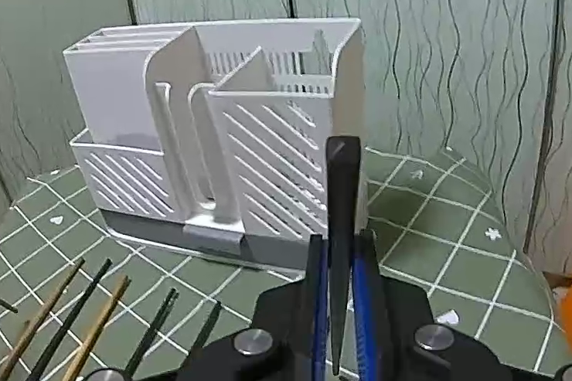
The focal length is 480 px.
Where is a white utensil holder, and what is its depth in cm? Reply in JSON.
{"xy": [199, 145], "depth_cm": 32.3}
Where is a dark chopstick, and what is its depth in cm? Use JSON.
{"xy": [53, 344], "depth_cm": 29.7}
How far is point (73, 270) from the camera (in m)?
0.37
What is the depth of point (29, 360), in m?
0.28
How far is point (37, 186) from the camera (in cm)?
49.1
